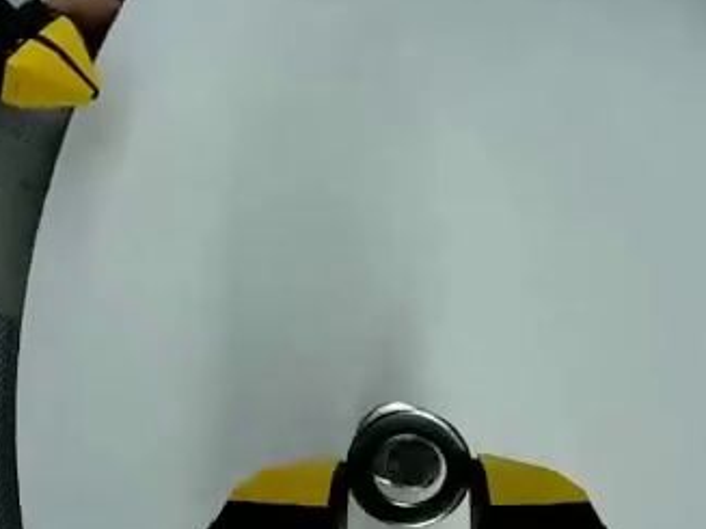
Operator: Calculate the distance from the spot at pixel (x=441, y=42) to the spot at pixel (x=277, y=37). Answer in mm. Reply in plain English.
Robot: That's roughly 105 millimetres.
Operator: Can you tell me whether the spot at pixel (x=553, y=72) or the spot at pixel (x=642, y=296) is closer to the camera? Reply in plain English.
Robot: The spot at pixel (x=642, y=296).
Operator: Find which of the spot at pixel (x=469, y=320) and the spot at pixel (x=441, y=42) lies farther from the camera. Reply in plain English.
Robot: My answer is the spot at pixel (x=441, y=42).
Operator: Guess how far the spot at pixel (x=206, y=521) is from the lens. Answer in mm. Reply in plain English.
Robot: Looks like 184 millimetres.
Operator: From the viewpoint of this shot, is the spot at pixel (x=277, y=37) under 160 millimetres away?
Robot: no
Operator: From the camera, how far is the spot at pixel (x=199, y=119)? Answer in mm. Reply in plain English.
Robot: The spot at pixel (x=199, y=119) sits about 245 millimetres away.
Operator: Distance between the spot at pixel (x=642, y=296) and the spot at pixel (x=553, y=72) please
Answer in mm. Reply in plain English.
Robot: About 153 millimetres apart.
